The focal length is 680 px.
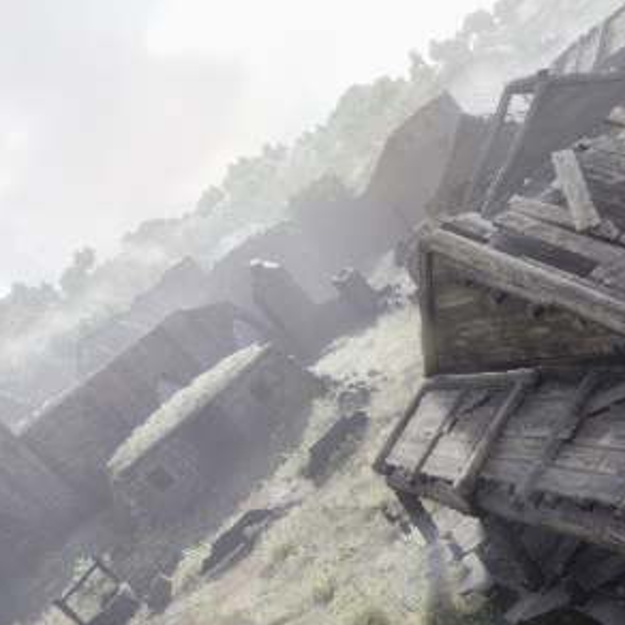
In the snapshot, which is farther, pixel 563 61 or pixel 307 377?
pixel 563 61

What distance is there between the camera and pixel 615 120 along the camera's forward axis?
12.9 metres

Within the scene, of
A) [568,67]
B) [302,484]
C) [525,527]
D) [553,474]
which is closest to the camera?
[553,474]

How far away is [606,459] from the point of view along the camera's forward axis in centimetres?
890

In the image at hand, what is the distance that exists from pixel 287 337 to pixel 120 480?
49.9 ft

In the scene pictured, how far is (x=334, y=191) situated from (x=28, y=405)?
41.7m

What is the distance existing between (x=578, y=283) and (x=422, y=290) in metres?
3.66

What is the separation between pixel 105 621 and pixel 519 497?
17.5 meters

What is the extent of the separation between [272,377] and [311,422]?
349 centimetres

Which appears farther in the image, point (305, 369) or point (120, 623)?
point (305, 369)

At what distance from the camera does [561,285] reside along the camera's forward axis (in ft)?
33.2

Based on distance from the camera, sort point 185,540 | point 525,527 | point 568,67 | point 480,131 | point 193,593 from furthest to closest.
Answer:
point 568,67, point 480,131, point 185,540, point 193,593, point 525,527

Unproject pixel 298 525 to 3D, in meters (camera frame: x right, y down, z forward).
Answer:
(-0.42, 6.91, 21.50)

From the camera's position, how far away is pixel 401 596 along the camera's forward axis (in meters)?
14.8

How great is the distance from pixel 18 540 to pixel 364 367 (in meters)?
23.9

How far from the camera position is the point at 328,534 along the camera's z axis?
787 inches

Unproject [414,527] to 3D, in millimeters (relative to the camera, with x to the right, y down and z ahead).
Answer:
(2747, 5802, 17560)

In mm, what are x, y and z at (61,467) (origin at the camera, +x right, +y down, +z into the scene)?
(-11885, 7681, 33971)

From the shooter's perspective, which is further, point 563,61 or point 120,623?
point 563,61

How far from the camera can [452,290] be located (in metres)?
12.7

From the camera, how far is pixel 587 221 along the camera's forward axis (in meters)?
11.0

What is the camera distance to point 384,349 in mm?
30708

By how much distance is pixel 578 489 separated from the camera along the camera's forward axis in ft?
29.1
